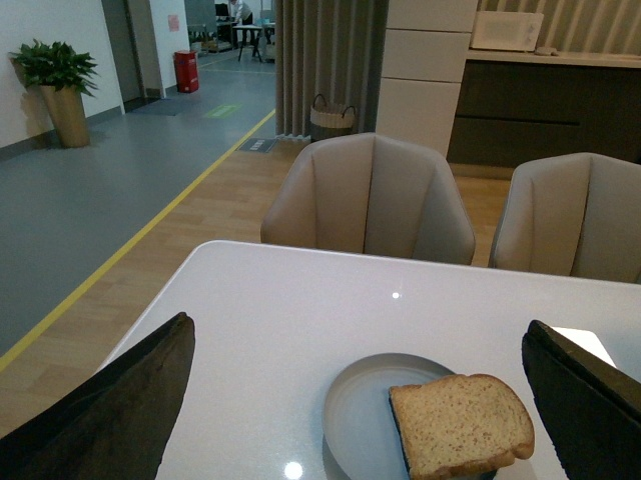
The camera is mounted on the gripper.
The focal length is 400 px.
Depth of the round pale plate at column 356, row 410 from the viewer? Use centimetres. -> About 48.3 cm
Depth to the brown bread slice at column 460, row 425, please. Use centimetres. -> About 43.5 cm
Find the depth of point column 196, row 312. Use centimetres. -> About 66.2 cm
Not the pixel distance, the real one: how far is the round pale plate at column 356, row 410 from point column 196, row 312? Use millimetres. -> About 318 mm
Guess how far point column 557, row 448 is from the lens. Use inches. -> About 3.4 in
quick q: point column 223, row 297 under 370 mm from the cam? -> No
